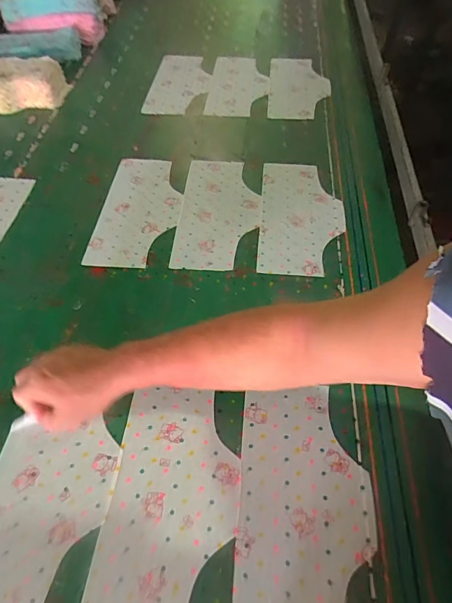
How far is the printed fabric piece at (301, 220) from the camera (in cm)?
80.7
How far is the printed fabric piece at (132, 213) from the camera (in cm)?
83.5
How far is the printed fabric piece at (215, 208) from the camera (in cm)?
82.5
